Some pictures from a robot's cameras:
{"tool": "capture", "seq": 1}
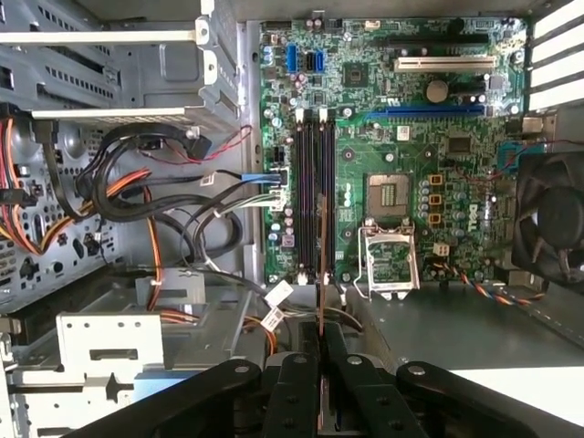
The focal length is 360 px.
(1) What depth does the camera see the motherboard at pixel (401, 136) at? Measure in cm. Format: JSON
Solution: {"result_cm": 33.4}
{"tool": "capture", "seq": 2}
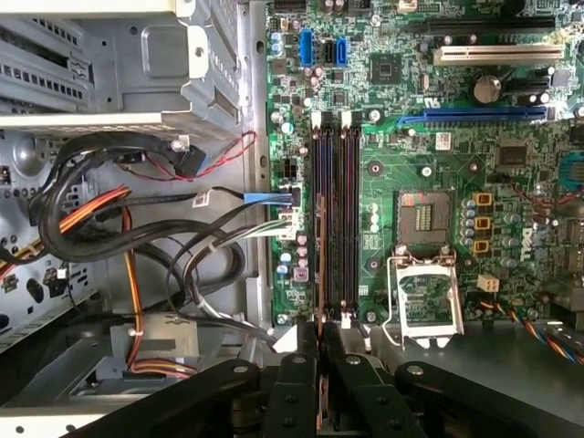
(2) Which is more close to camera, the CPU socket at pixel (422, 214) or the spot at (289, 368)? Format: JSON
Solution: {"result": "spot at (289, 368)"}
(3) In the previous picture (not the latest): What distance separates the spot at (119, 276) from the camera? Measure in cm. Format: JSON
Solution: {"result_cm": 31.4}
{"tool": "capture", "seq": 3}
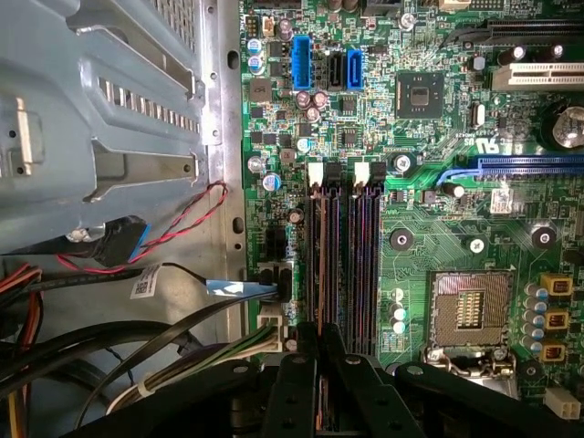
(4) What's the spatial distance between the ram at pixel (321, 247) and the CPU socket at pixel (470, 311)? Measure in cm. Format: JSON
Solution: {"result_cm": 8.9}
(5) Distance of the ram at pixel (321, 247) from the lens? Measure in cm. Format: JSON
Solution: {"result_cm": 17.5}
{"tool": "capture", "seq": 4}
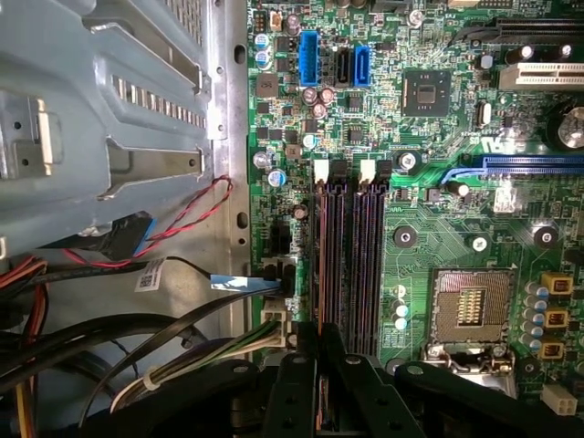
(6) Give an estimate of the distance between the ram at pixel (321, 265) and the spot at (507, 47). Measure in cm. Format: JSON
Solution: {"result_cm": 13.6}
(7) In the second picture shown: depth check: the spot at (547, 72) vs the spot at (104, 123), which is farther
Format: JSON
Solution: {"result": "spot at (547, 72)"}
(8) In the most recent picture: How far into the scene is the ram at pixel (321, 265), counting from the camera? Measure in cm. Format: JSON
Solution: {"result_cm": 17.9}
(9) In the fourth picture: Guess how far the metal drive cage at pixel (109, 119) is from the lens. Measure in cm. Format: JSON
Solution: {"result_cm": 7.9}
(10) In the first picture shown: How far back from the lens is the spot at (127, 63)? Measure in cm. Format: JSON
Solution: {"result_cm": 33.4}
